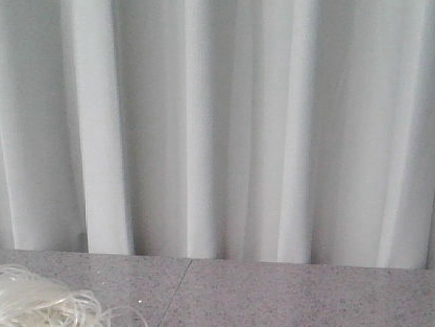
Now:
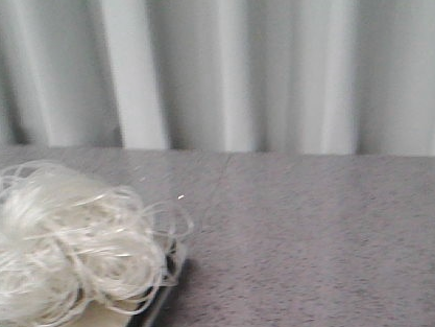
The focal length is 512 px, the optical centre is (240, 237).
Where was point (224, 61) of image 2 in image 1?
[187, 176]
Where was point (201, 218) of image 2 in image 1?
[159, 323]
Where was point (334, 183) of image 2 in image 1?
[287, 290]
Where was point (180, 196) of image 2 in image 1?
[139, 301]
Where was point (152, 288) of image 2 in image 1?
out of view
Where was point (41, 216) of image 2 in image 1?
[0, 319]
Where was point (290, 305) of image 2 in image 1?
out of view
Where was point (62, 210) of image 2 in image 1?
[21, 313]
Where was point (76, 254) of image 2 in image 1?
out of view
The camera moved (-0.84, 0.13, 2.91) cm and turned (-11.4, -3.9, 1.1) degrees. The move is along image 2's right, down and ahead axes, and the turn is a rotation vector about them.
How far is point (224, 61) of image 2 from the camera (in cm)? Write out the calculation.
Match in image 1: (187, 176)
Lens distortion: small
With the camera's turn undone = (187, 176) rotated by (11.4, 3.9, -1.1) degrees = (218, 70)
Disparity in y = 70 - 61 = 9 px, too small to triangulate
Depth by eye ≈ 64.8 cm
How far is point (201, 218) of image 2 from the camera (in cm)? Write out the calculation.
Match in image 1: (159, 323)
Lens distortion: small
With the camera's turn undone = (159, 323) rotated by (11.4, 3.9, -1.1) degrees = (196, 221)
Disparity in x = 196 - 201 = -5 px, too small to triangulate
Depth by eye ≈ 54.5 cm
